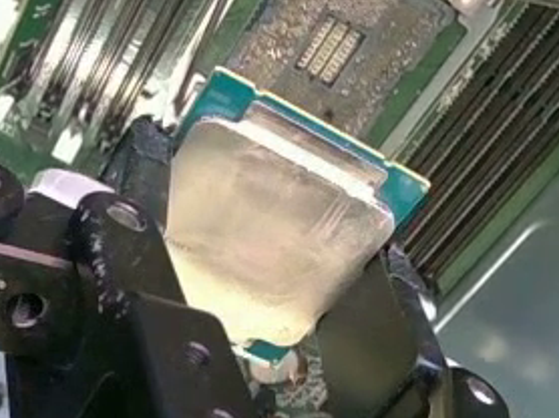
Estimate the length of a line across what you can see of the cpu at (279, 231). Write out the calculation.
True size ≈ 4.1 cm
Edge pixels: (169, 167), (355, 276)
Size in pixels = √((355 - 169)² + (276 - 167)²) = 216 px
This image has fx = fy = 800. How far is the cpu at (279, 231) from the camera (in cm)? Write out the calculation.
Distance from the camera = focal length · true size / size in pixels = 800 · 4.1 / 216 = 15.2 cm
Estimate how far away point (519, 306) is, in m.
0.259
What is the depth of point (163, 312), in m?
0.091
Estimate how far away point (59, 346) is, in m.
0.108
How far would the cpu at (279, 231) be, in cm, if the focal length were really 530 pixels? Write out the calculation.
Distance from the camera = focal length · true size / size in pixels = 530 · 4.1 / 216 = 10.1 cm
